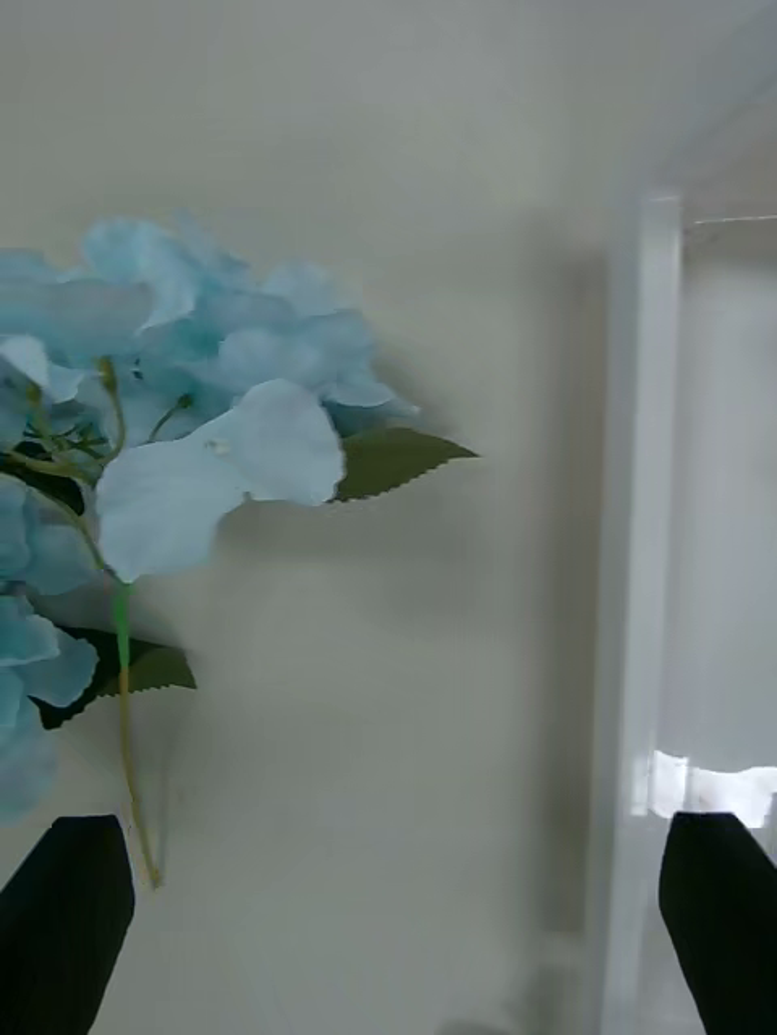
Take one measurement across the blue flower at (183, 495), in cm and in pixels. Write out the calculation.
Physical size ~ 6.1 cm
Opposite edges: (101, 535), (331, 424)
Size in pixels = sqrt((331 - 101)**2 + (535 - 424)**2) = 255 px
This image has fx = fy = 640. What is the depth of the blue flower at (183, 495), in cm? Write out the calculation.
Depth = focal length * physical size / size in pixels = 640 * 6.1 / 255 = 15.3 cm
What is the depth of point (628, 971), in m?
0.231
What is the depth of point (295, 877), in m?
0.290
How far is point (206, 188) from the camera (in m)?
0.236
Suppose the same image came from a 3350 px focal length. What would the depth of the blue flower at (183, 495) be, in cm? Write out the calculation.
Depth = focal length * physical size / size in pixels = 3350 * 6.1 / 255 = 80.1 cm
